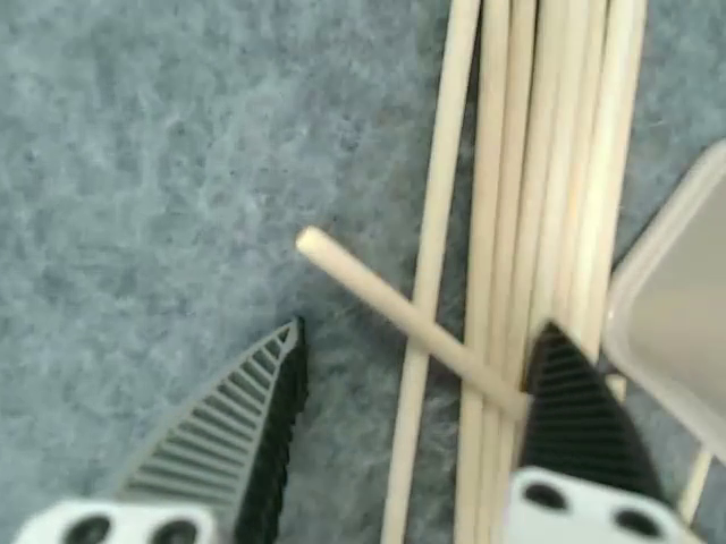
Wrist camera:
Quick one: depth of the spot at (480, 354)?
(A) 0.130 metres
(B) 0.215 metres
(A) 0.130 metres
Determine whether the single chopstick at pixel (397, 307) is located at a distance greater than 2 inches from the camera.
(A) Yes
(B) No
(A) Yes
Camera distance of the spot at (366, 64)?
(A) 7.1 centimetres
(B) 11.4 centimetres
(B) 11.4 centimetres
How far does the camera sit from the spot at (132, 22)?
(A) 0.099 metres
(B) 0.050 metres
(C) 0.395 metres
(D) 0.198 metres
(A) 0.099 metres
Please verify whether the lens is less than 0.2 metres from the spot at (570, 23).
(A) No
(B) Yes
(B) Yes
